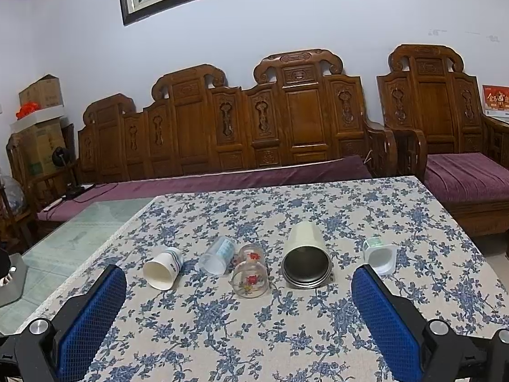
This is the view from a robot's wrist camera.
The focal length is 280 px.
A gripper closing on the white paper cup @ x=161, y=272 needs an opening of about 2.4 in.
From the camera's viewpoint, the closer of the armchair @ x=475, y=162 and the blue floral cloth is the blue floral cloth.
